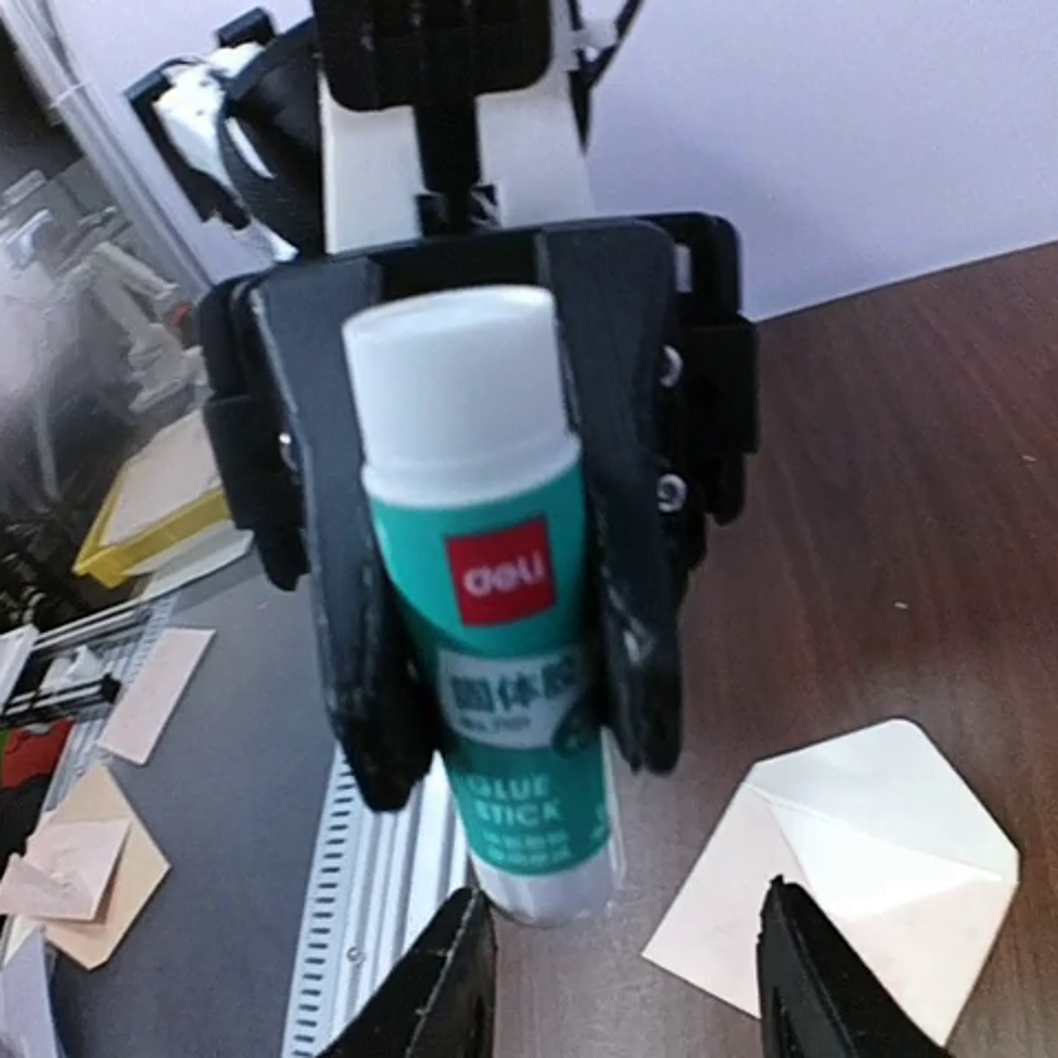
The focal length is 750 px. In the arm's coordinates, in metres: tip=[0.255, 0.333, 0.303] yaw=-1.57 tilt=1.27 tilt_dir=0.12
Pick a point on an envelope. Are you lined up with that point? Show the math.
Envelope: pixel (865, 816)
Where the gripper would land if it went straight down: (626, 924)
Error right in the image ~ 0.025 m
Error up in the image ~ 0.130 m
Image right, in the arm's axes = (cos(yaw), sin(yaw)) = (cos(-1.57), sin(-1.57)) = (0.001, -1.000)
Image up, in the arm's axes = (-sin(yaw), cos(yaw)) = (1.000, 0.001)
Move = error right * image right + error up * image up = 0.025 * (0.001, -1.000) + 0.130 * (1.000, 0.001) = (0.130, -0.025) m
Goal = tip + move = (0.255, 0.333) + (0.130, -0.025) = (0.385, 0.308) m
Length of the move = sqrt(0.130**2 + (-0.025)**2) = 0.132 m
Lined up (within 0.02 m)? 0.132 >= 0.02, so no
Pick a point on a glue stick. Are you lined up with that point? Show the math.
Glue stick: pixel (474, 483)
Where the gripper would land if it went straight down: (626, 924)
Error right in the image ~ 0.013 m (measured parallel to the ground, though from here the point appears left of the landing spot)
Error up in the image ~ 0.013 m
Image right, in the arm's axes = (cos(yaw), sin(yaw)) = (cos(-1.57), sin(-1.57)) = (0.001, -1.000)
Image up, in the arm's axes = (-sin(yaw), cos(yaw)) = (1.000, 0.001)
Move = error right * image right + error up * image up = 0.013 * (0.001, -1.000) + 0.013 * (1.000, 0.001) = (0.013, -0.013) m
Goal = tip + move = (0.255, 0.333) + (0.013, -0.013) = (0.268, 0.320) m
Length of the move = sqrt(0.013**2 + (-0.013)**2) = 0.018 m
Lined up (within 0.02 m)? 0.018 < 0.02, so yes
